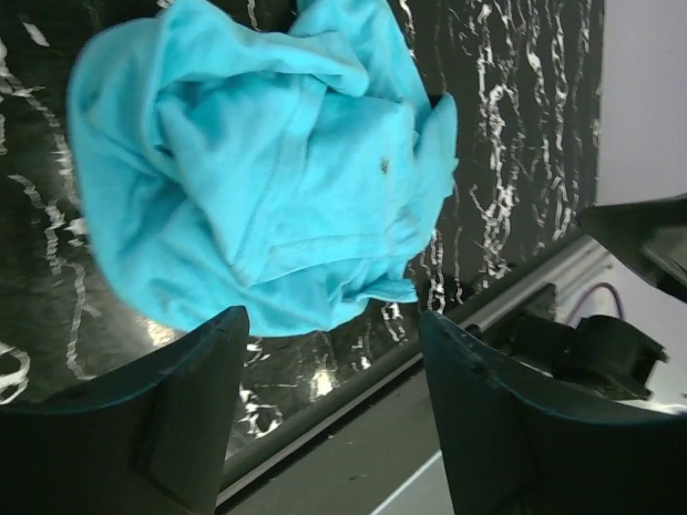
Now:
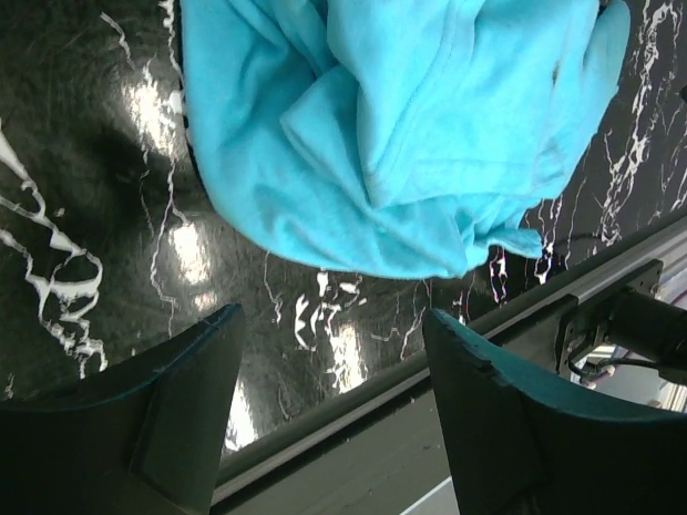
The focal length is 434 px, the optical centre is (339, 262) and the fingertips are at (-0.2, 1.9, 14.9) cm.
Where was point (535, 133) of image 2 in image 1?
[378, 210]
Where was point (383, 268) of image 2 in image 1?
[268, 330]
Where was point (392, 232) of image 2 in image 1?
[265, 302]
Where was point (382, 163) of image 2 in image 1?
[240, 256]
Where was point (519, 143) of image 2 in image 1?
[366, 219]
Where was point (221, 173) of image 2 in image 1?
[120, 274]
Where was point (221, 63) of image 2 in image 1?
[111, 194]
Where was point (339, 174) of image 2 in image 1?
[211, 266]
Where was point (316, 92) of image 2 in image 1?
[180, 212]
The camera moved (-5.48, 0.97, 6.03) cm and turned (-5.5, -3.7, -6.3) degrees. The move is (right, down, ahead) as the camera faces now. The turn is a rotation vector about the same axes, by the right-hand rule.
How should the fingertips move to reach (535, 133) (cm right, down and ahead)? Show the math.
In image 1: (378, 210)
Lens distortion: small
Corrected for the turn = (378, 210) rotated by (5.5, 3.7, 6.3) degrees = (415, 173)
Shift in x = 415 - 535 = -120 px
Pixels from centre = 415 - 339 = 76 px
Depth = (focal length * move right - pixels from centre * move ahead) / shift = (434 * (-5.48) - 76 * 6.03) / (-120) = (-2378.32 - 458.28) / (-120) = -2836.6 / (-120) = 23.6 cm
Right of the camera = (x - centre x) * depth / focal length = (535 - 339) * 23.6 / 434 = 10.7 cm
Down from the camera = (y - centre y) * depth / focal length = (133 - 262) * 23.6 / 434 = -7.0 cm
From the fingertips = (right, down, depth) - fingertips = (10.7, -7.0, 23.6) - (-0.2, 1.9, 14.9) = (10.9, -8.9, 8.7) cm
Is that point where the fingertips would close? no
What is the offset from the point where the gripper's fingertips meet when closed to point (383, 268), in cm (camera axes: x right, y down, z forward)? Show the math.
In image 1: (268, 330)
Lens distortion: small
Corrected for the turn = (268, 330) rotated by (5.5, 3.7, 6.3) degrees = (292, 281)
Shift in x = 292 - 383 = -91 px
Pixels from centre = 292 - 339 = -47 px
Depth = (focal length * move right - pixels from centre * move ahead) / shift = (434 * (-5.48) - (-47) * 6.03) / (-91) = (-2378.32 - (-283.41)) / (-91) = -2094.91 / (-91) = 23.0 cm
Right of the camera = (x - centre x) * depth / focal length = (383 - 339) * 23.0 / 434 = 2.3 cm
Down from the camera = (y - centre y) * depth / focal length = (268 - 262) * 23.0 / 434 = 0.3 cm
From the fingertips = (right, down, depth) - fingertips = (2.3, 0.3, 23.0) - (-0.2, 1.9, 14.9) = (2.5, -1.6, 8.1) cm
Is that point where the fingertips would close? no
